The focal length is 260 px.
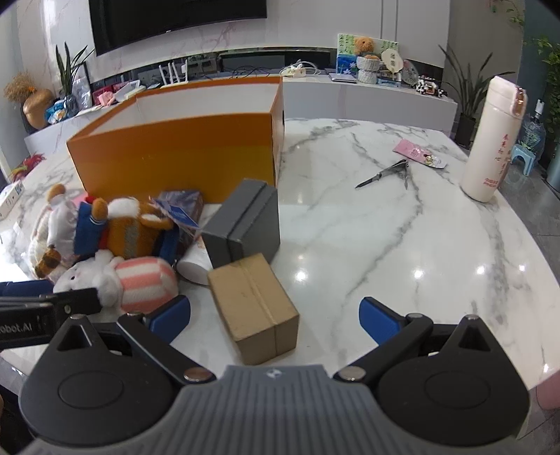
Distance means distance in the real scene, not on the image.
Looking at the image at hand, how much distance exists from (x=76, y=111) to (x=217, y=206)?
2054 millimetres

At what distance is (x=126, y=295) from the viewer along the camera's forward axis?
0.561 feet

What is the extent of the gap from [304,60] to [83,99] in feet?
5.644

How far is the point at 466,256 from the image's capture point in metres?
0.250

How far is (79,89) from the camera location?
4.583 ft

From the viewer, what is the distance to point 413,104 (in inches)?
50.66

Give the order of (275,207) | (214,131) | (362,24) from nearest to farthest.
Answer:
(275,207) < (214,131) < (362,24)

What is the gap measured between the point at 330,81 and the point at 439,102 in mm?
712

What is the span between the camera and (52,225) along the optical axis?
14.9cm

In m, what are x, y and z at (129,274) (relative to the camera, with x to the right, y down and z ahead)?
(-0.112, 0.030, 0.177)

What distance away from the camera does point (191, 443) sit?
1.33 inches

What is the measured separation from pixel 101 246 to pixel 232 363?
0.468 feet

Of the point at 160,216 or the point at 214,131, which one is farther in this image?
the point at 214,131

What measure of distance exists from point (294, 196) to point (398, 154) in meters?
0.236

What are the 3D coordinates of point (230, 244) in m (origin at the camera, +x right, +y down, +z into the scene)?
(-0.032, 0.006, 0.183)

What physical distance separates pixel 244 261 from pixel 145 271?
0.078 meters

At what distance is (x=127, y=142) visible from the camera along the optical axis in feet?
0.880

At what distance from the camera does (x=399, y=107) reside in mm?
1322

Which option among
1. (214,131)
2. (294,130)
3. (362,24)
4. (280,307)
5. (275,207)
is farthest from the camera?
(362,24)

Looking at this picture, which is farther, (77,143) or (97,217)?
(77,143)

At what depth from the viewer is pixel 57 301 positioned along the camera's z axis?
12.8 centimetres

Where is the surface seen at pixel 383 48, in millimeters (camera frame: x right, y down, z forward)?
(673, -1175, 1229)

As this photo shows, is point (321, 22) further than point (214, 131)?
Yes
